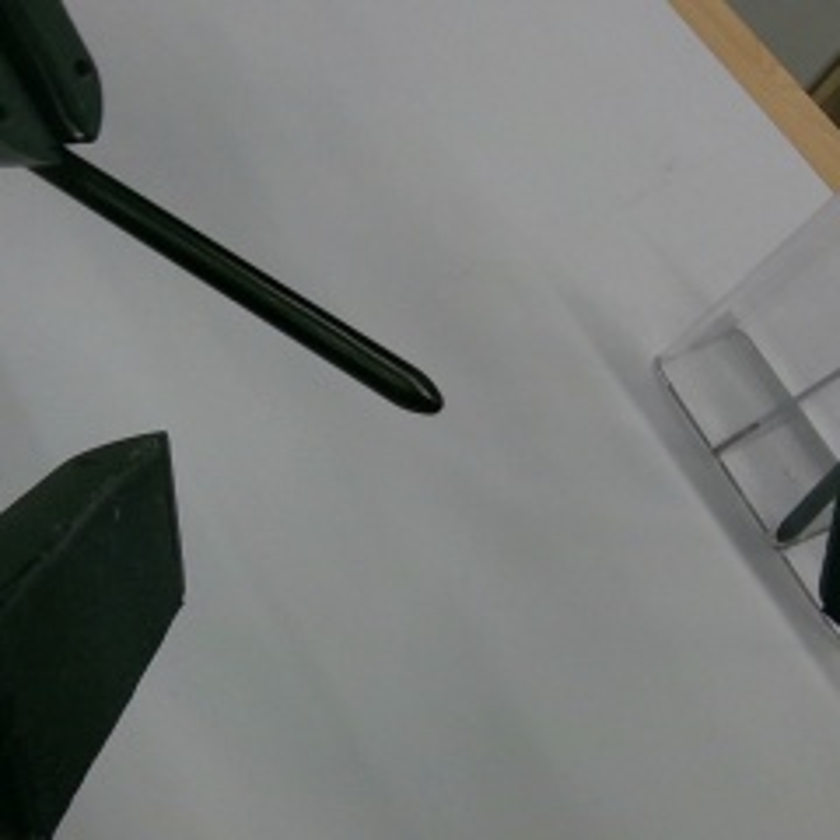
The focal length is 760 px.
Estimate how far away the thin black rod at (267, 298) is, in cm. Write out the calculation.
Physical span ≈ 8.2 cm
Opposite edges: (56, 165), (438, 406)
Apparent span = sqrt((438 - 56)^2 + (406 - 165)^2) = 452 px
Depth = focal length * physical span / apparent span = 760 * 8.2 / 452 = 13.8 cm
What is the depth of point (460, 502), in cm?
23.9
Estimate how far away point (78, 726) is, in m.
0.07
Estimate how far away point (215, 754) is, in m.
0.18
